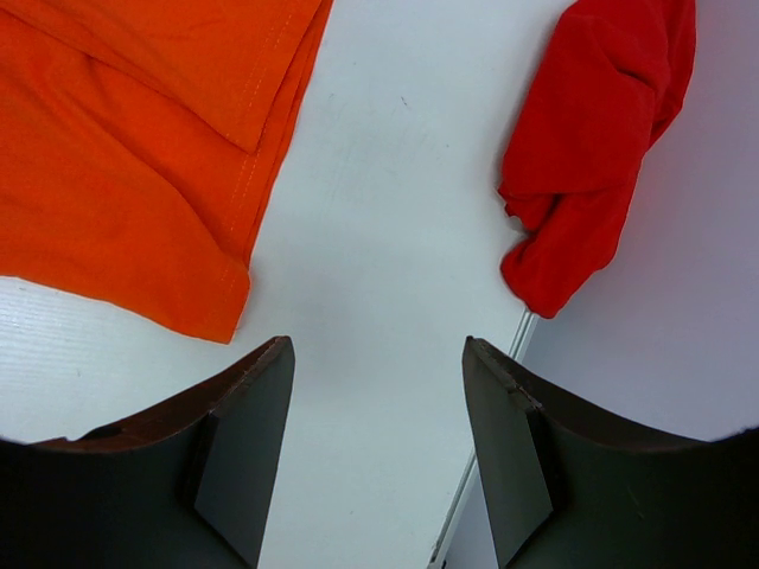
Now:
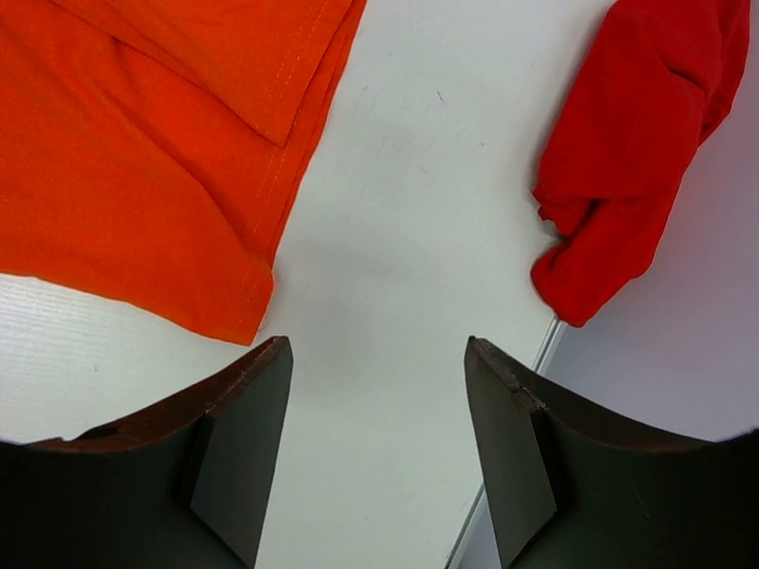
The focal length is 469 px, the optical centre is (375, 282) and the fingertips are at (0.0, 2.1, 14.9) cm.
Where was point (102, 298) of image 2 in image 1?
[84, 298]
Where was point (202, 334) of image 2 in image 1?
[183, 333]
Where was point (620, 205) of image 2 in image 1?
[581, 200]
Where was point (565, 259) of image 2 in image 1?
[531, 252]
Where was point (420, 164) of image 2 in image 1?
[388, 166]
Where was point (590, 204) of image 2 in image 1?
[552, 199]
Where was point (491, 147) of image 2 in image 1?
[456, 148]
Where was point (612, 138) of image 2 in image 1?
[569, 136]
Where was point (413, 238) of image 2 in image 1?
[385, 238]
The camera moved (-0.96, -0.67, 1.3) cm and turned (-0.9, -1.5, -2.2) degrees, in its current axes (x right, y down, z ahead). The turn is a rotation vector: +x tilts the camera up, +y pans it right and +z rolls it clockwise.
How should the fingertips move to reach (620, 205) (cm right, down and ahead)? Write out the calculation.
Match in image 1: (581, 200)
Lens distortion: small, but the shift is too small to rely on once the turn is undone
Depth ≈ 33.7 cm
Right of the camera ≈ 17.8 cm
Down from the camera ≈ -5.6 cm
Offset = (right, down, depth) - fingertips = (17.8, -5.6, 33.7) - (0.0, 2.1, 14.9) = (17.8, -7.7, 18.8) cm
Between the fingers? no
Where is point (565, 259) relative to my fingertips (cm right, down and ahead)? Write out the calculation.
Match in image 1: (531, 252)
Lens distortion: small
Corrected for the turn = (531, 252) rotated by (0.9, 1.5, 2.2) degrees = (546, 251)
Parallax in x = 546 - 565 = -19 px
Pixels from centre = 546 - 375 = 171 px
Depth = (focal length · move right - pixels from centre · move ahead) / parallax = (469 · (-0.96) - 171 · 1.3) / (-19) = (-450.24 - 222.3) / (-19) = -672.54 / (-19) = 35.4 cm
Right of the camera = (x - centre x) · depth / focal length = (565 - 375) · 35.4 / 469 = 14.3 cm
Down from the camera = (y - centre y) · depth / focal length = (259 - 282) · 35.4 / 469 = -1.7 cm
Offset = (right, down, depth) - fingertips = (14.3, -1.7, 35.4) - (0.0, 2.1, 14.9) = (14.3, -3.8, 20.5) cm
Between the fingers? no
